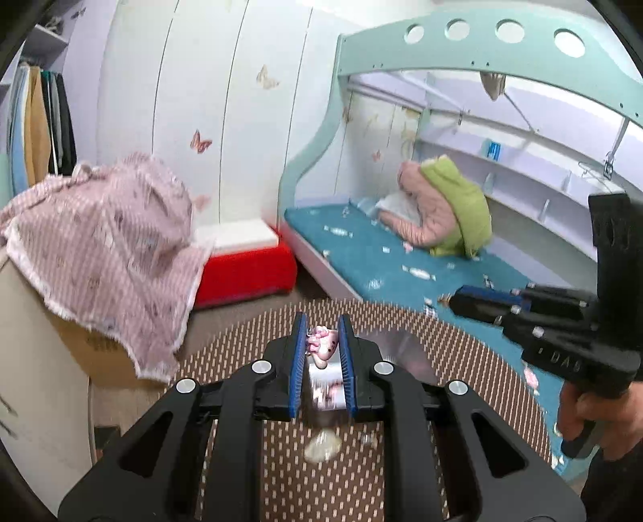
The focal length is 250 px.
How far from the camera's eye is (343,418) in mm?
220

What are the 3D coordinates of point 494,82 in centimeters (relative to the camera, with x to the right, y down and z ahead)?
(64.1, -65.6, 56.5)

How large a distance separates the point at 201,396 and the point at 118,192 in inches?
29.80

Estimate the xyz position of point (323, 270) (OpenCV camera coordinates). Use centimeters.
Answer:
(0.8, 5.8, 116.7)

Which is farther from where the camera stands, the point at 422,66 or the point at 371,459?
the point at 422,66

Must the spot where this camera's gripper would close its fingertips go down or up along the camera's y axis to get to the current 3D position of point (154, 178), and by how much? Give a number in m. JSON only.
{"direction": "up", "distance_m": 0.376}

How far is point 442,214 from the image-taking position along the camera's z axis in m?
1.226

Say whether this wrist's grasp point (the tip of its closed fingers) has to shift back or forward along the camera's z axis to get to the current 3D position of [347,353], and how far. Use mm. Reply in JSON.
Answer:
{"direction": "back", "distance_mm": 41}

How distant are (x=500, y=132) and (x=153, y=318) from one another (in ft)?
7.098

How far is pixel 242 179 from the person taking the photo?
134.1cm

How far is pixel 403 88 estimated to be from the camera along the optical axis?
56.98 inches

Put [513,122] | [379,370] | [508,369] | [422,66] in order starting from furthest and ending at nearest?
[513,122] → [422,66] → [508,369] → [379,370]

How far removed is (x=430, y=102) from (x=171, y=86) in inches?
73.72

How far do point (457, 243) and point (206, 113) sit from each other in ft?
5.140

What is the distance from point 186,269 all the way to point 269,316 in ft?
2.805

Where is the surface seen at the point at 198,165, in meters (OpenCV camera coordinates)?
(-0.679, -0.513, 1.165)

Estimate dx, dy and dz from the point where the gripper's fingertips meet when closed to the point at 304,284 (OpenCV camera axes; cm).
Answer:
(-11.8, 13.3, 149.1)

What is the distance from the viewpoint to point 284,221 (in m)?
1.514

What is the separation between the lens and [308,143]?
1.418 metres

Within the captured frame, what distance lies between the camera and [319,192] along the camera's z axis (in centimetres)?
164.3

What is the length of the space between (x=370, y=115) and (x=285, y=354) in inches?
70.73

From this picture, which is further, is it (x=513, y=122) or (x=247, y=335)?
(x=513, y=122)

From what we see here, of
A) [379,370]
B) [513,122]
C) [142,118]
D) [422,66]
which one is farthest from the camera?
[513,122]

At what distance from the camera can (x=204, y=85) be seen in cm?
94.5

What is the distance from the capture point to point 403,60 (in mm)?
799

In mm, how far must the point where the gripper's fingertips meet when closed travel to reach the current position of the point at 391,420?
78

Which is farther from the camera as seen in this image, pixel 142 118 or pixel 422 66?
pixel 142 118
